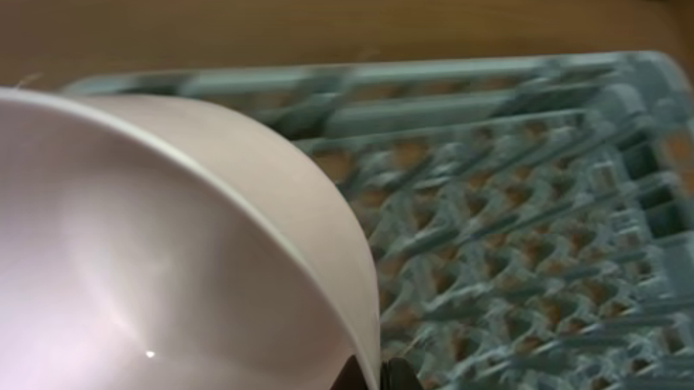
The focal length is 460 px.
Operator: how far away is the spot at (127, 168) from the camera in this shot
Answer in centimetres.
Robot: 12.9
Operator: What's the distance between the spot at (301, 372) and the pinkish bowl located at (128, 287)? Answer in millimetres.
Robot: 62
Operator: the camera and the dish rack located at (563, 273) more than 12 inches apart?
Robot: Yes
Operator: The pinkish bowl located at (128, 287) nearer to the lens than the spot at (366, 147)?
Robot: Yes
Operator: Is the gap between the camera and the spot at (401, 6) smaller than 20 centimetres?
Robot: No
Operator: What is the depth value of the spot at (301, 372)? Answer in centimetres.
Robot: 14.1
